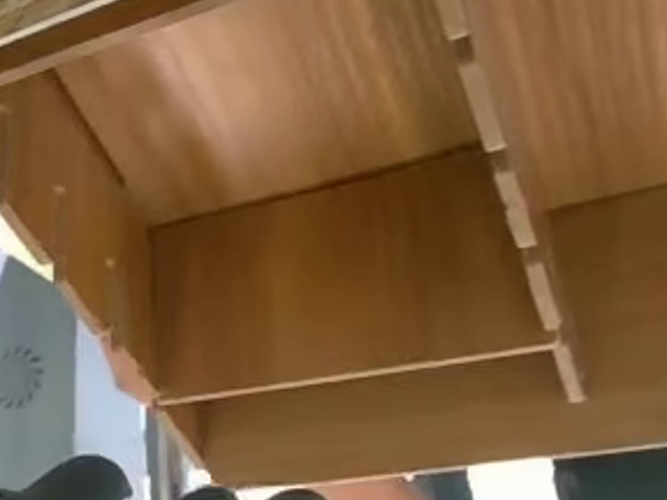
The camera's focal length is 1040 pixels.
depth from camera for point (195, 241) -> It's about 29 centimeters away.
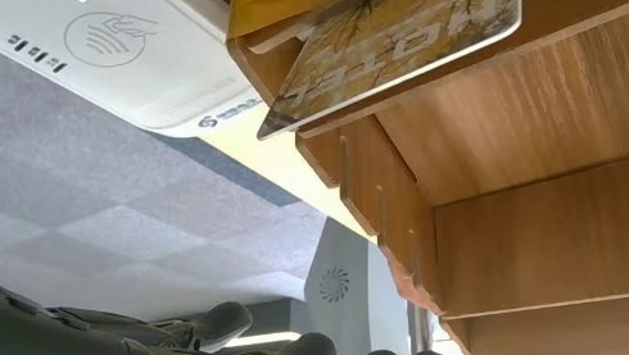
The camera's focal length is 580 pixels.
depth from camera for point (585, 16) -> It's about 14 centimeters away.
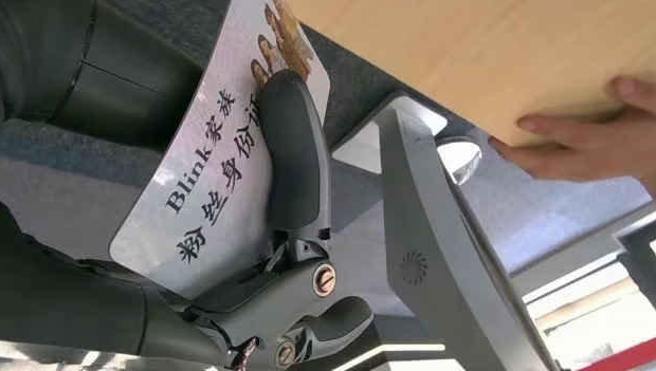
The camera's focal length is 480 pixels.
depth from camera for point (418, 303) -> It's about 127 centimeters away.
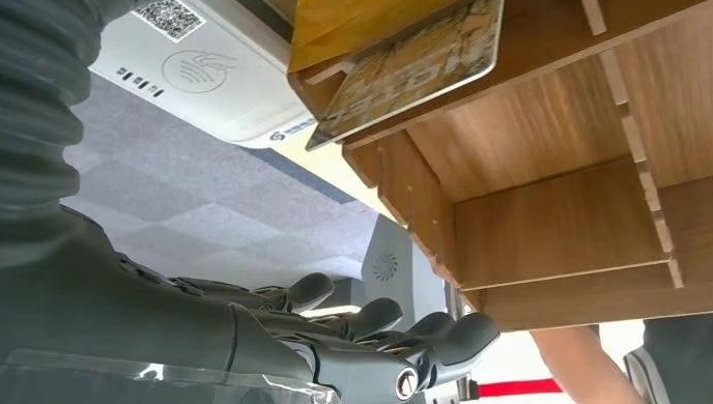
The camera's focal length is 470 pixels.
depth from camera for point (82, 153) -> It's about 170 centimeters away.
